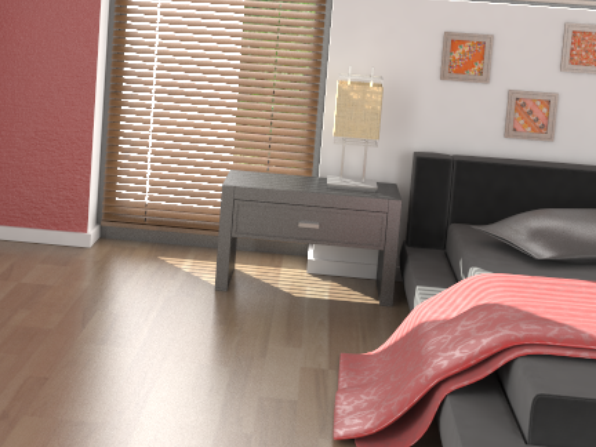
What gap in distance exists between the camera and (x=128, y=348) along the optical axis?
4046 mm

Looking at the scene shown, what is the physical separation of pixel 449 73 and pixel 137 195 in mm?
1511

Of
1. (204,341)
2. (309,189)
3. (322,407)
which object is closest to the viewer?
(322,407)

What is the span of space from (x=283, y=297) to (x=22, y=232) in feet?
4.26

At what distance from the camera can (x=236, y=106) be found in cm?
545

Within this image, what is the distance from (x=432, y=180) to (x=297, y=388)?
149 cm

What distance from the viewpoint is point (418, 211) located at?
5.05 meters

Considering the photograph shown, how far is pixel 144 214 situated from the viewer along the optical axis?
5554mm

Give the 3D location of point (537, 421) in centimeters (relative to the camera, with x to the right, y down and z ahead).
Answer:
(56, 46, 299)

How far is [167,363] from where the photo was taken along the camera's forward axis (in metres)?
3.93

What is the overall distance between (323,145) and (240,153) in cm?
47

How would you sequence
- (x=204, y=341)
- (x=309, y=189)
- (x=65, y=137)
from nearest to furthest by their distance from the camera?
(x=204, y=341) → (x=309, y=189) → (x=65, y=137)

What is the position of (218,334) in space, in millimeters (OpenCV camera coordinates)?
(-278, 384, 4294)

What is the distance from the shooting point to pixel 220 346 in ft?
13.6

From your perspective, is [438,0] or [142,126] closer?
[438,0]

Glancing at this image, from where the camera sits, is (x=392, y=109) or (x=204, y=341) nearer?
(x=204, y=341)

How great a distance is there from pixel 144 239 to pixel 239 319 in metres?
1.24

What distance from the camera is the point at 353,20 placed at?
509cm

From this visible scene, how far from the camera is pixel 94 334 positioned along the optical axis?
416 centimetres

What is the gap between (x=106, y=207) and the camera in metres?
5.57

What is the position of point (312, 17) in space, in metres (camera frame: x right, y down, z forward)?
(0.06, -0.91, 5.36)

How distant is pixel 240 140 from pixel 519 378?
8.58 feet

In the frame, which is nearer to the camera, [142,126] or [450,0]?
[450,0]
